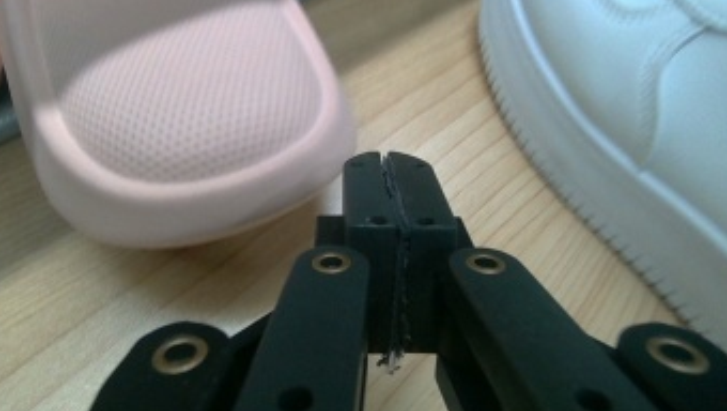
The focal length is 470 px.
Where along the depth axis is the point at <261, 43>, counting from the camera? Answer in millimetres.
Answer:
I'd estimate 131 mm.
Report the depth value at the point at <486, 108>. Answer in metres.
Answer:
Estimated at 0.199 m.
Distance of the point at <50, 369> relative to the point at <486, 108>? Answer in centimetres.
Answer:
roughly 17.8 cm
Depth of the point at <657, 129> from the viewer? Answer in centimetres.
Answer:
Looks like 14.6 cm.
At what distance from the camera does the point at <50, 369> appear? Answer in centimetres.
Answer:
12.0 cm, roughly.
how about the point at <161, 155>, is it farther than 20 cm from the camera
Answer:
no
